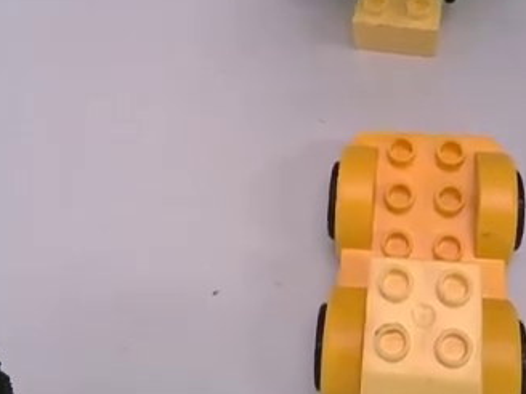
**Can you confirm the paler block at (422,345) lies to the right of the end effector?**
Yes

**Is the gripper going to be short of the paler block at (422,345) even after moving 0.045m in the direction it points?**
Yes

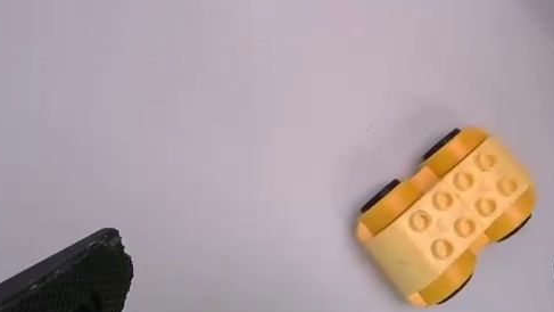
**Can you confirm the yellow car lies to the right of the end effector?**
Yes

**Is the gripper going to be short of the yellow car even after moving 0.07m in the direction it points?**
Yes

